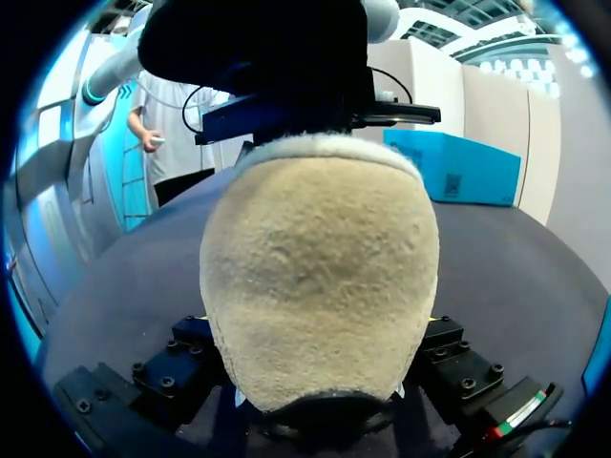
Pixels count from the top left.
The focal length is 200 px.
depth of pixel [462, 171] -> approx. 31.7 cm
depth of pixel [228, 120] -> approx. 8.2 cm
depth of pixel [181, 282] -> approx. 16.9 cm
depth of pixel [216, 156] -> approx. 169.2 cm
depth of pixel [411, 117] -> approx. 7.7 cm
